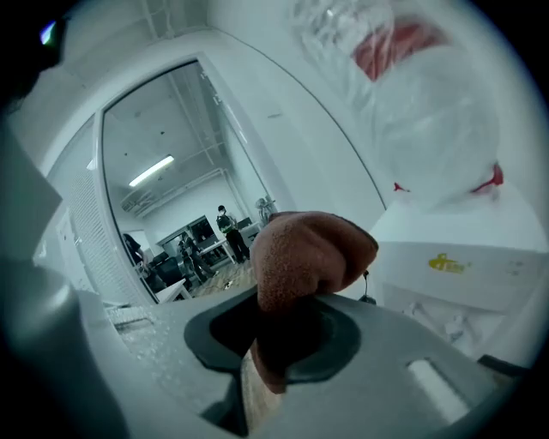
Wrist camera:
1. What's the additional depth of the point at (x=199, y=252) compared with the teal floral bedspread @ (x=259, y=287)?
There isn't a teal floral bedspread in this view.
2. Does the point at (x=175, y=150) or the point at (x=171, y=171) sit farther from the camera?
The point at (x=171, y=171).
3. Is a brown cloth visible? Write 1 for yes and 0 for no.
1
